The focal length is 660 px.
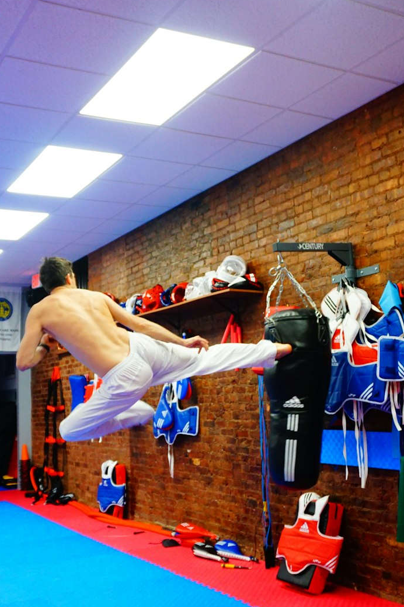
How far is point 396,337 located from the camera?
159 inches

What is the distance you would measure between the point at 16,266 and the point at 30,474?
10.8 ft

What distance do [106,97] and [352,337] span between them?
89.8 inches

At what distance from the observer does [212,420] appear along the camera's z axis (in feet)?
20.4

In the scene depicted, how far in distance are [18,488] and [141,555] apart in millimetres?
5835

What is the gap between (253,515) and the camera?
5.58m

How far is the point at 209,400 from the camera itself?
6273 millimetres

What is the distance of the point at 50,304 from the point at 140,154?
1979mm

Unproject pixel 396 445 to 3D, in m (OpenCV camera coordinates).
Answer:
(1.23, 0.90, 4.24)

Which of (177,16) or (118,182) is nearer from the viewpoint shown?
(177,16)

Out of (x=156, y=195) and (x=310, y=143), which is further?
(x=156, y=195)

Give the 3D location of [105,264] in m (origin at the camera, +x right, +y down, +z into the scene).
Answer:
(-1.24, -0.51, 8.56)

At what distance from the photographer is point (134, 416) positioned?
4.17 meters

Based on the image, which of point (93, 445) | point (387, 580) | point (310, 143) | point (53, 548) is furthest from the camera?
point (93, 445)

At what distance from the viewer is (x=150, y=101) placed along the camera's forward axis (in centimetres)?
447

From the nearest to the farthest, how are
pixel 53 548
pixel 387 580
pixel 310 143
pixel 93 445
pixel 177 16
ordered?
pixel 177 16 < pixel 387 580 < pixel 310 143 < pixel 53 548 < pixel 93 445

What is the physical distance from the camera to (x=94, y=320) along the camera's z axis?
385 centimetres

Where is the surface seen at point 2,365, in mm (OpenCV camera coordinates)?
(-3884, 1199, 12886)

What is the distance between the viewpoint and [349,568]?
4582 mm

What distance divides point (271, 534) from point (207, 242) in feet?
8.88

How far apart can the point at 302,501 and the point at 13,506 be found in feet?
17.5

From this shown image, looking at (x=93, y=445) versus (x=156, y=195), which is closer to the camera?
(x=156, y=195)

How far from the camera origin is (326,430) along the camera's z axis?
478 cm
